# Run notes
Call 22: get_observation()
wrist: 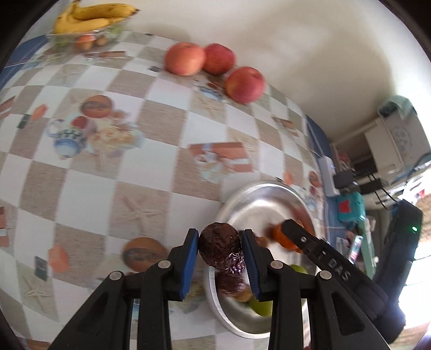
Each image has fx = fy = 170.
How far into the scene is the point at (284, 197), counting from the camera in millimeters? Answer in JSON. {"result_mm": 243}
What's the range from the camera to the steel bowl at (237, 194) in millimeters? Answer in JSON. {"result_mm": 185}
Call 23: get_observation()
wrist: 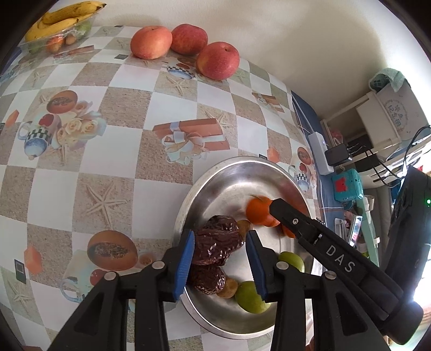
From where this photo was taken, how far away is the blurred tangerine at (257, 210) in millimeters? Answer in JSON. {"result_mm": 197}
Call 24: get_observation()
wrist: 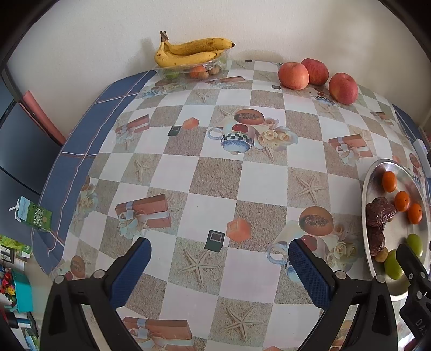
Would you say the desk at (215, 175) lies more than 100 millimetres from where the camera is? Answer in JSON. {"result": true}
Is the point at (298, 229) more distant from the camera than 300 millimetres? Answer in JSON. {"result": false}
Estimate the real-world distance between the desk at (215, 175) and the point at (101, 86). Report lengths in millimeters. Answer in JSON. {"result_mm": 699}
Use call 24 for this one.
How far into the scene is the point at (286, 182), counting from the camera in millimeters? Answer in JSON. {"result_mm": 204}
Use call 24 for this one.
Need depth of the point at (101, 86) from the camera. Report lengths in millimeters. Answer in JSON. {"result_mm": 470}
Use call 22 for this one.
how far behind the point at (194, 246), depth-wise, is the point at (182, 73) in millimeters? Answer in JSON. {"result_mm": 123}
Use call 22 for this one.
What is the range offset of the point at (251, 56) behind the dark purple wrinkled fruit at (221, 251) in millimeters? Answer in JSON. {"result_mm": 205}
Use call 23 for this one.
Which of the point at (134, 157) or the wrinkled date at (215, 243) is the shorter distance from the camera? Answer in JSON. {"result": "wrinkled date at (215, 243)"}
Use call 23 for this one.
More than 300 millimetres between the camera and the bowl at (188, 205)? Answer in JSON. {"result": false}
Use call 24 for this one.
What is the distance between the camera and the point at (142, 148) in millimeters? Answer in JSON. {"result_mm": 262}
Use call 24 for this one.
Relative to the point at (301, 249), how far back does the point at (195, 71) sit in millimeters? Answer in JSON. {"result_mm": 219}
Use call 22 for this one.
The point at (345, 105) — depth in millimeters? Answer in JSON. {"result_mm": 395}
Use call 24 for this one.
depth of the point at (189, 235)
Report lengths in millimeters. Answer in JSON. {"result_mm": 192}
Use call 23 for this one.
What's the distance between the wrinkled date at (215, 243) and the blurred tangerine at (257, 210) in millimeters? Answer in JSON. {"result_mm": 86}
